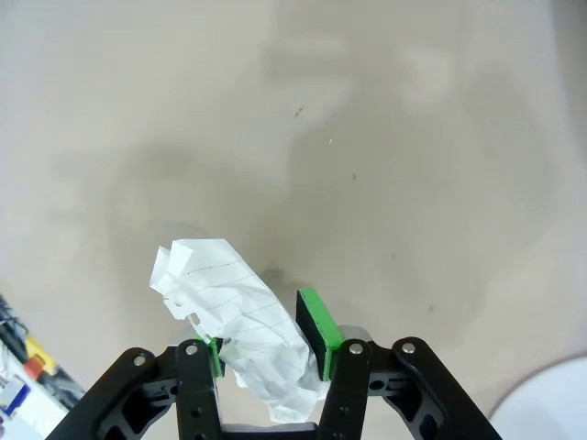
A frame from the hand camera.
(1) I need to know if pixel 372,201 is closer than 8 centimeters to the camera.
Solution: No.
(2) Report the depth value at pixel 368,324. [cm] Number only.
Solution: 18.2
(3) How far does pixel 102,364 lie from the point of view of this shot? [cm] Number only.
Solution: 26.4
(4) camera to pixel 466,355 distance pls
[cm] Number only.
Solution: 18.4
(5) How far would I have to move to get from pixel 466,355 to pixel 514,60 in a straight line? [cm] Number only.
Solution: 17.2
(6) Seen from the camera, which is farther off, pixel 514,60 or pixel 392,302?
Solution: pixel 392,302
